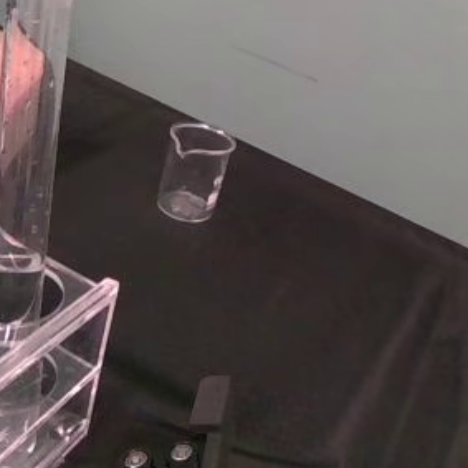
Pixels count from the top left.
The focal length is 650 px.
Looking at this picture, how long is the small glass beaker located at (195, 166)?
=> Maybe 2.3 inches.
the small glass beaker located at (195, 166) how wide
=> 1.4 inches, roughly.
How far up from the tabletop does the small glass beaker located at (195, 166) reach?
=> It's 2.0 inches tall.
